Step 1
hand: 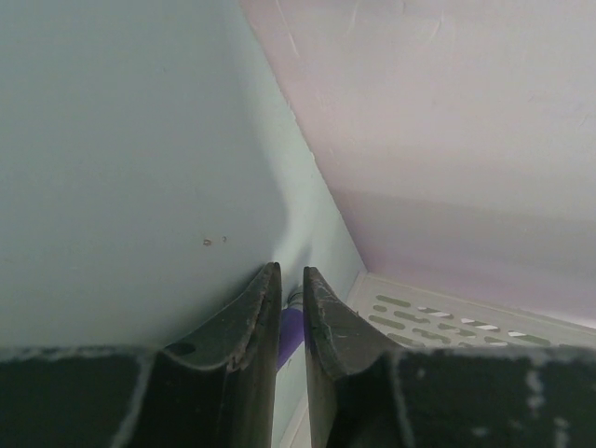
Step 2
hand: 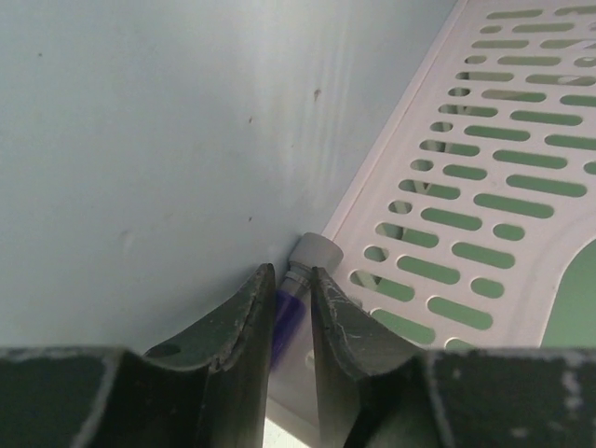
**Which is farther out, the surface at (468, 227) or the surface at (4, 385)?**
surface at (468, 227)

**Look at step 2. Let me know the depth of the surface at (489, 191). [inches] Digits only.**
6.3

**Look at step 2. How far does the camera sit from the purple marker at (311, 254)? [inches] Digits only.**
6.1

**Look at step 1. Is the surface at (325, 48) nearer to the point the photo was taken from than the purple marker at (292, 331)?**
yes

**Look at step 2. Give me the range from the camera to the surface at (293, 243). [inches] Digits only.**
6.4

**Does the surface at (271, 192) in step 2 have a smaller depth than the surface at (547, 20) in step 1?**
no

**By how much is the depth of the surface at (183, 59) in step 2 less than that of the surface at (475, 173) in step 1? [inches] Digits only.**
2.5

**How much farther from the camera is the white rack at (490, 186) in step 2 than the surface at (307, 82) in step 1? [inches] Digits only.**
0.9

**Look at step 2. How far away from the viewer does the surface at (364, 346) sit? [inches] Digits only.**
3.0

